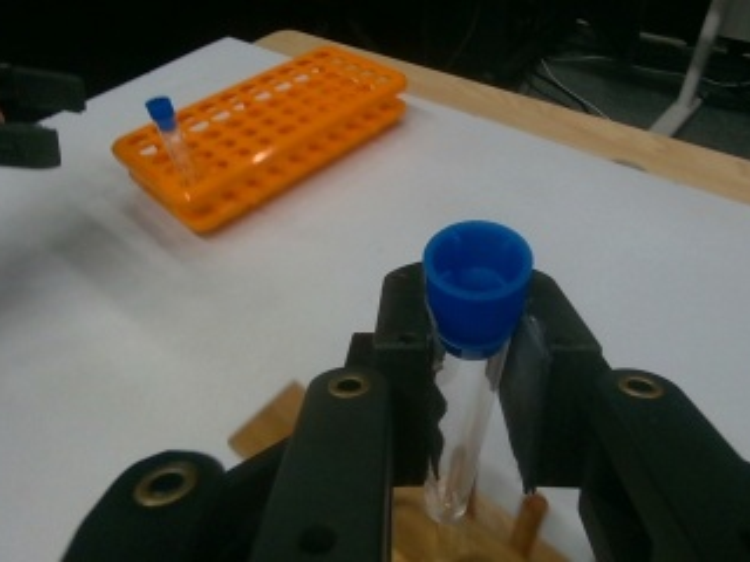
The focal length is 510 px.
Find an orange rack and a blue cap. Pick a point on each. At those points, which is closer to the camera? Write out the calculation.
Orange rack: at (273, 129), depth ≈ 42.3 cm
Blue cap: at (476, 282), depth ≈ 8.7 cm
Depths: 8.7 < 42.3
Closer to the camera: blue cap
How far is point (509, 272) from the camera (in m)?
0.085
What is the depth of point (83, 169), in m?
0.486
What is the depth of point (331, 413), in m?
0.065
